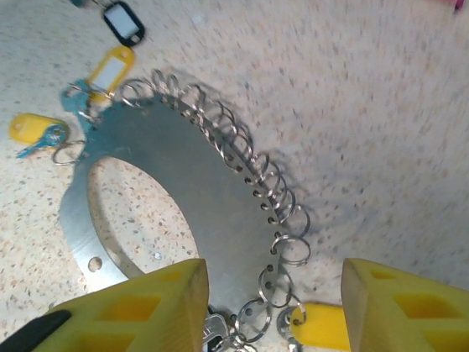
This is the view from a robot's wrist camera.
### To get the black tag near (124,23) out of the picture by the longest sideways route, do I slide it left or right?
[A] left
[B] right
B

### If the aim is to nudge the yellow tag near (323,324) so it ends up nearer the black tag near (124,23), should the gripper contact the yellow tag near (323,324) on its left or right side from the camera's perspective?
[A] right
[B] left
A

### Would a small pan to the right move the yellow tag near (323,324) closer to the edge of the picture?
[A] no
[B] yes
A

